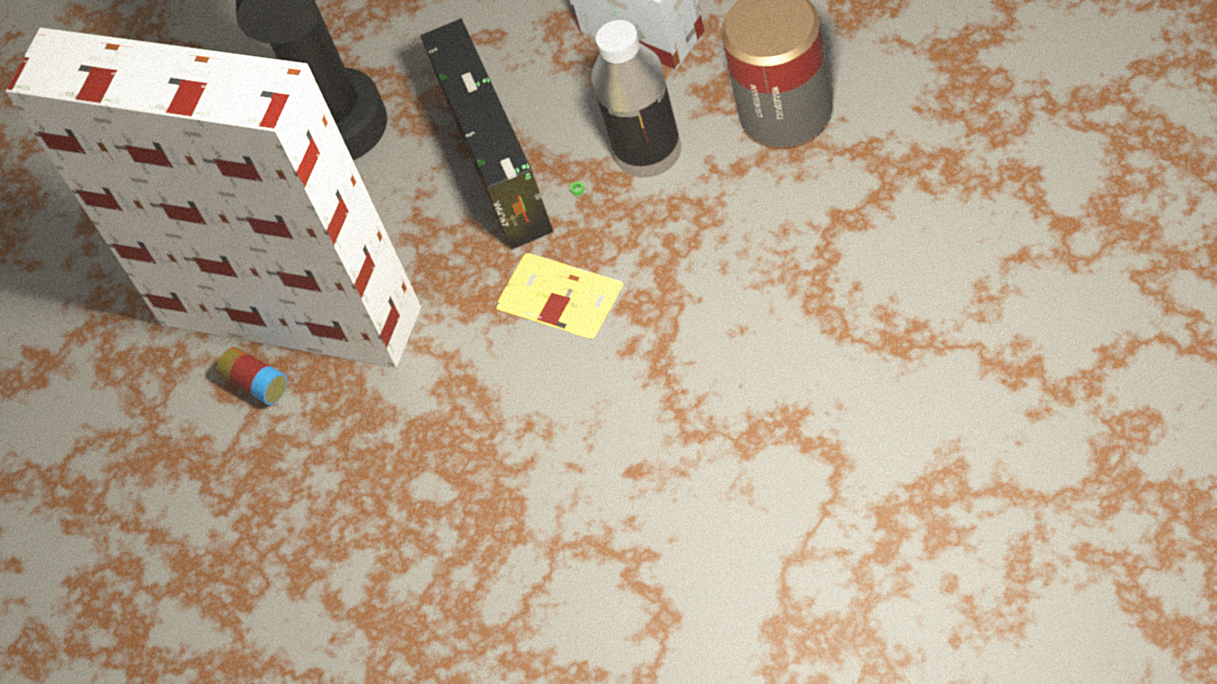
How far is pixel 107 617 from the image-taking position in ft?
5.21

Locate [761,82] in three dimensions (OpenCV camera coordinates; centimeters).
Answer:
(11.4, -19.5, 162.9)

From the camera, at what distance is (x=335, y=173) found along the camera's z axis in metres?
1.50

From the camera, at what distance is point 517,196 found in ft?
5.40

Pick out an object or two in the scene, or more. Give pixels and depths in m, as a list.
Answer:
- box (487,134): 1.652 m
- battery (252,375): 1.646 m

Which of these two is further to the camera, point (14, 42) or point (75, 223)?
point (14, 42)

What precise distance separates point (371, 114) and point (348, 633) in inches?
17.40

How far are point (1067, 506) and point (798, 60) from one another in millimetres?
385

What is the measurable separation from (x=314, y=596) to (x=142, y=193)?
31.2 cm

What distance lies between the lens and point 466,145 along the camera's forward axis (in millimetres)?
1734

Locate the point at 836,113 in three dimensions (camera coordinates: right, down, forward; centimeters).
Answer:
(17.9, -17.9, 170.8)

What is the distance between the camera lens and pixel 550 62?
5.870 feet

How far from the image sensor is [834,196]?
5.468 ft

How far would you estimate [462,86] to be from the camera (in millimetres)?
1681

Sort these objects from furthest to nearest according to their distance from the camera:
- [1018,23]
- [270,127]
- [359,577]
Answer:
1. [1018,23]
2. [359,577]
3. [270,127]

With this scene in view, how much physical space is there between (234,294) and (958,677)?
1.983 feet

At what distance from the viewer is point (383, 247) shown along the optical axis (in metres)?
1.60

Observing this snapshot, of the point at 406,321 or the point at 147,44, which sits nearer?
the point at 147,44
